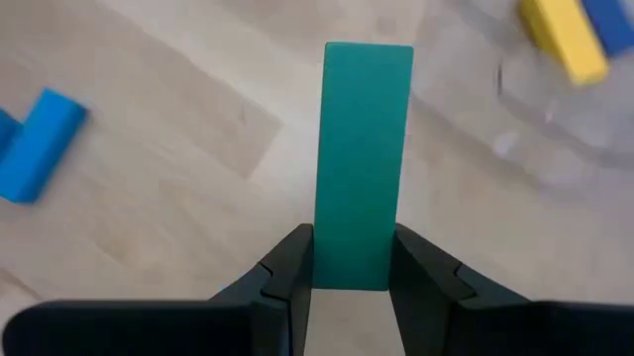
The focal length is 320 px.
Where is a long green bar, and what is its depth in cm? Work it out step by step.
Pixel: (367, 68)
Edges: (348, 289), (369, 45)
Apparent size = sqrt((369 - 348)**2 + (289 - 45)**2) = 245 px
Real size ~ 7.2 cm
Distance from the camera = focal length * real size / apparent size = 320 * 7.2 / 245 = 9.4 cm
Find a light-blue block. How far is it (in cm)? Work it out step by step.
Pixel: (41, 139)
Edges: (13, 134), (58, 161)
Apparent size = sqrt((58 - 13)**2 + (161 - 134)**2) = 52 px
Real size ~ 3.6 cm
Distance from the camera = focal length * real size / apparent size = 320 * 3.6 / 52 = 22.2 cm
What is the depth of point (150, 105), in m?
0.234
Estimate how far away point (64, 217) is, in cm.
22.4
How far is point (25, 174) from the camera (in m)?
0.213
